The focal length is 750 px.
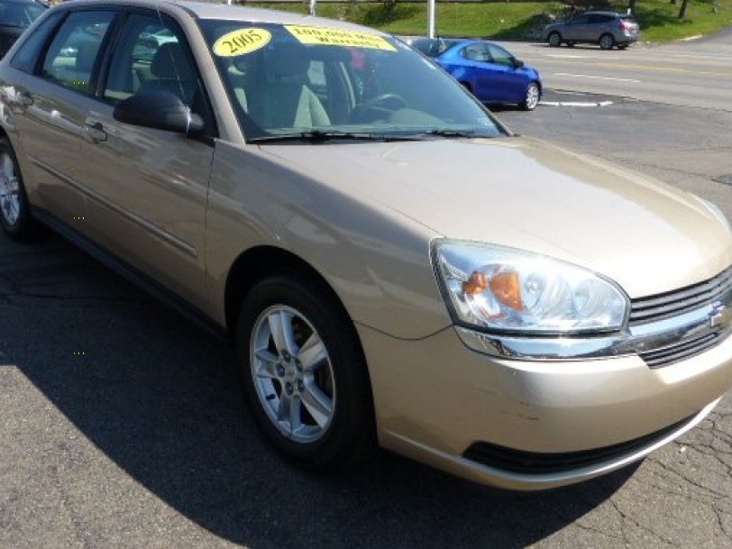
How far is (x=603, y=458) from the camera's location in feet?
7.86

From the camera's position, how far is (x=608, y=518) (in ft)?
8.90

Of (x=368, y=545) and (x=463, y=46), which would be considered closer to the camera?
(x=368, y=545)

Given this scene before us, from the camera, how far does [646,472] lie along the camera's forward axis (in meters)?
2.99

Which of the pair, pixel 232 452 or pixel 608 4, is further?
pixel 608 4

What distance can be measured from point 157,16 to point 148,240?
1131 mm

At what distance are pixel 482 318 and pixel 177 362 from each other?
1956mm

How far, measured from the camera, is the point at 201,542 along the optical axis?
2.47m

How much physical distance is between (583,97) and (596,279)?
1592 cm

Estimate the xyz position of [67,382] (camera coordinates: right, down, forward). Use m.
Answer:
(-1.35, 0.49, 3.42)

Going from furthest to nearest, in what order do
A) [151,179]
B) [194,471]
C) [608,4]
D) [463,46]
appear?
[608,4] → [463,46] → [151,179] → [194,471]

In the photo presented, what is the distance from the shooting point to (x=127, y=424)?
10.2ft

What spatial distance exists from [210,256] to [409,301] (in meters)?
1.10

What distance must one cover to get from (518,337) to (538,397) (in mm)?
176

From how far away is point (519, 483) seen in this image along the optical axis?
231 centimetres

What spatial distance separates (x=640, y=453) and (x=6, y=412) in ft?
8.13

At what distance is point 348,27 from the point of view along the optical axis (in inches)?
161

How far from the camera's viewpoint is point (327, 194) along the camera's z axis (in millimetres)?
2596

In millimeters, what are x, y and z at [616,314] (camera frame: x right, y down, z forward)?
(747, 118, 2271)

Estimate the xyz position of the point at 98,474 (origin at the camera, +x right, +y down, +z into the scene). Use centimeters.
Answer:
(-98, 73, 278)

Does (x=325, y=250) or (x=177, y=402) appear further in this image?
(x=177, y=402)

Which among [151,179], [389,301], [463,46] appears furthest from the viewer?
[463,46]

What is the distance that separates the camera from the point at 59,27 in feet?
15.2
